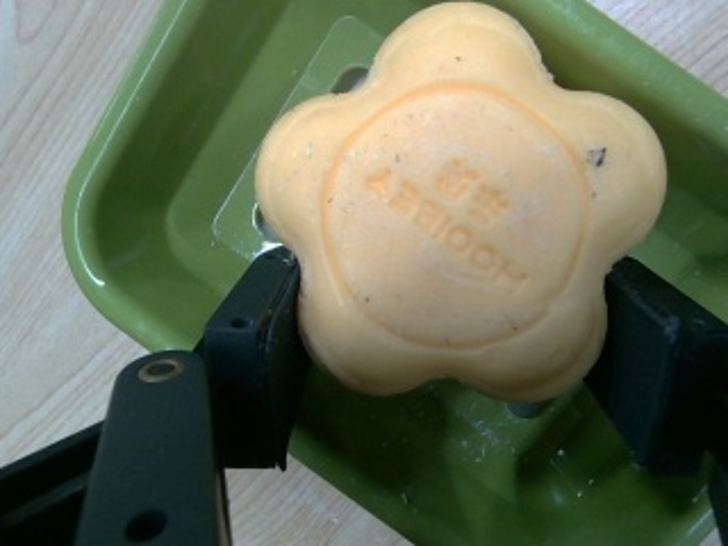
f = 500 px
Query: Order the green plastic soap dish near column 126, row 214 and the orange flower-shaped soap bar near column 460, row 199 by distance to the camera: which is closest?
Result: The orange flower-shaped soap bar.
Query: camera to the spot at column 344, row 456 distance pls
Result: Around 92 mm.
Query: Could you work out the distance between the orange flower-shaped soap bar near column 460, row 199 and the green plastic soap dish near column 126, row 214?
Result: Around 68 mm.
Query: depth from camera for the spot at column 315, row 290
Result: Around 66 mm.
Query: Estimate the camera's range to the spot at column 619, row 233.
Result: Around 61 mm.
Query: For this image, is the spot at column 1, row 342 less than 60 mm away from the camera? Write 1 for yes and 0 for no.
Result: 0
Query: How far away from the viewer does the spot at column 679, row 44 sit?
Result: Around 101 mm.
